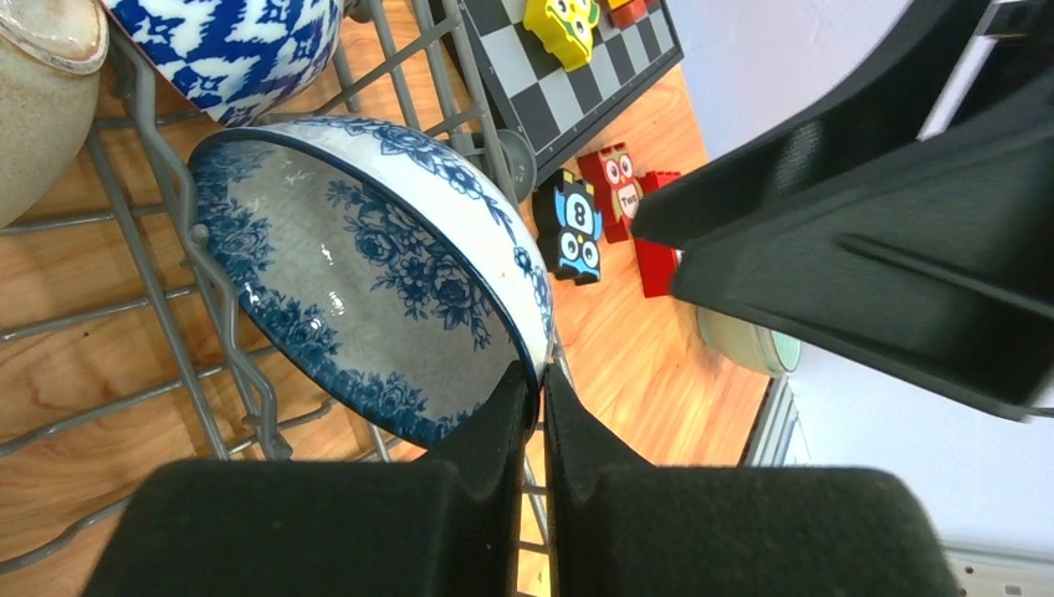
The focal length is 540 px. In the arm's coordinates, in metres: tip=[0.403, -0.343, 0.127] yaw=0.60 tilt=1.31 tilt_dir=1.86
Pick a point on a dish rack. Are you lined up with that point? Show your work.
Dish rack: at (137, 83)
Spot straight below the gripper: (447, 382)
Error right in the image ≈ -0.095 m
Error up in the image ≈ 0.064 m
Image right, in the arm's axes = (cos(yaw), sin(yaw)) = (cos(0.60), sin(0.60)) = (0.825, 0.565)
Image up, in the arm's axes = (-sin(yaw), cos(yaw)) = (-0.565, 0.825)
Move = error right × image right + error up × image up = -0.095 × (0.825, 0.565) + 0.064 × (-0.565, 0.825) = (-0.115, -0.001) m
New position = tip + move = (0.403, -0.343) + (-0.115, -0.001) = (0.288, -0.344) m
Length of the move = √((-0.115)² + (-0.001)²) = 0.115 m
Lined up (within 0.02 m)? 0.115 ≥ 0.02, so no
